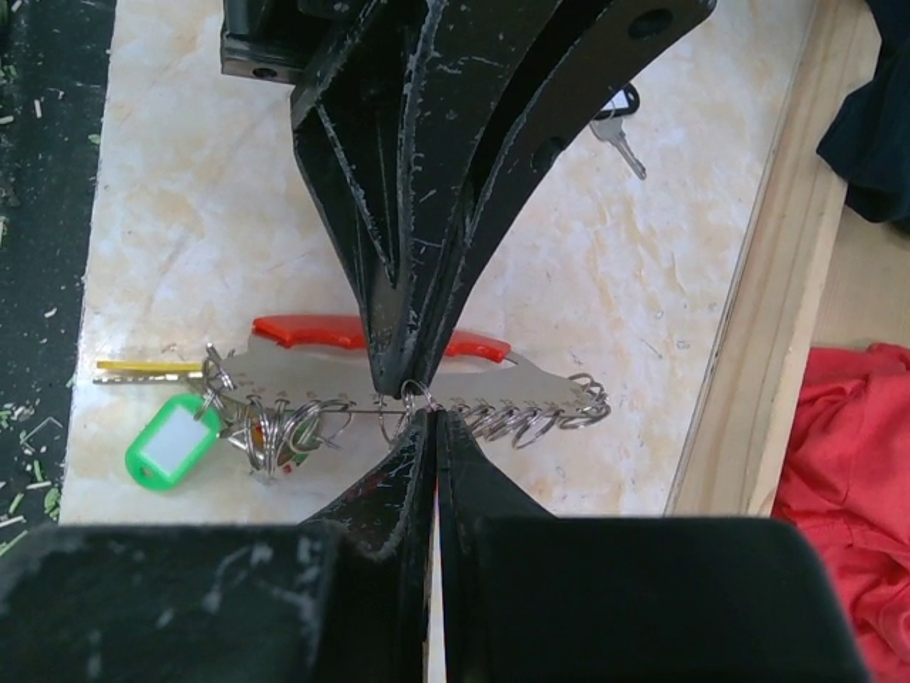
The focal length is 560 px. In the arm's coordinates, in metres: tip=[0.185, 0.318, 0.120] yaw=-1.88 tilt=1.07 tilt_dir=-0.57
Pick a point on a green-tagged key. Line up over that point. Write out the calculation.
Green-tagged key: pixel (175, 440)
Going straight down, the gripper lands at: (335, 422)
Gap right in the image: about -0.063 m
Gap up in the image: about -0.006 m
Image right, in the arm's axes = (cos(yaw), sin(yaw)) = (cos(-1.88), sin(-1.88)) = (-0.304, -0.953)
Image up, in the arm's axes = (-sin(yaw), cos(yaw)) = (0.953, -0.304)
Move = gap right * image right + gap up * image up = -0.063 * (-0.304, -0.953) + (-0.006) * (0.953, -0.304) = (0.013, 0.062) m
Target = tip + move = (0.185, 0.318) + (0.013, 0.062) = (0.198, 0.380) m
Length of the move = sqrt(0.013^2 + 0.062^2) = 0.063 m
Already lined up (within 0.02 m)? 0.063 >= 0.02, so no
